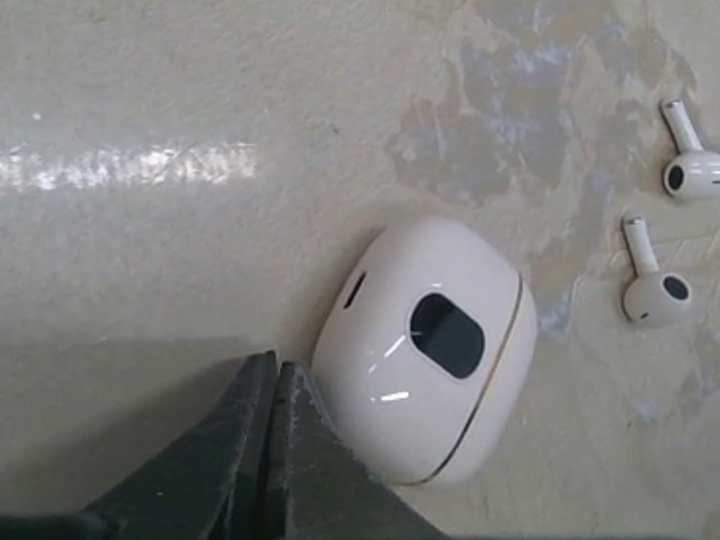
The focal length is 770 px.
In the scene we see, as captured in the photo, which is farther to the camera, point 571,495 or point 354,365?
point 571,495

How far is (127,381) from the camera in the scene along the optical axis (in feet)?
0.448

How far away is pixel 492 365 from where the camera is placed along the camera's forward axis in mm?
156

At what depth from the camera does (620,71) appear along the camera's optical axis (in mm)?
224

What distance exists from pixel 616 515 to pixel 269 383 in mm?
126

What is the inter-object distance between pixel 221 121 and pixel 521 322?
0.243 feet

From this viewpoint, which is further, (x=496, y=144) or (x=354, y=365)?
(x=496, y=144)

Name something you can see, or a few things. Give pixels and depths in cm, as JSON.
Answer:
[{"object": "charging case", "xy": [427, 347], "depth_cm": 14.7}]

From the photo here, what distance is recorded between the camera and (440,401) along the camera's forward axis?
0.485 feet

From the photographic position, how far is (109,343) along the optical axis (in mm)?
135

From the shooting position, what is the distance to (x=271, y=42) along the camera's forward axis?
0.157m

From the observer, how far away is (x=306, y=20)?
0.532ft

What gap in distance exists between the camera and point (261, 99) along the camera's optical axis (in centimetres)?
15.5

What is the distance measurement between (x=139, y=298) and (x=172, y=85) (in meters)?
0.041

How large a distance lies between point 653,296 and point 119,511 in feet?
0.556

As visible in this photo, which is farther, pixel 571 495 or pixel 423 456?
pixel 571 495

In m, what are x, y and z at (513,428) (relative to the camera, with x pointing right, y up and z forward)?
(0.038, -0.039, 0.193)

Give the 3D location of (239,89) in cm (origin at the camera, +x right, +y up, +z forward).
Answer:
(-2.4, 3.6, 15.2)
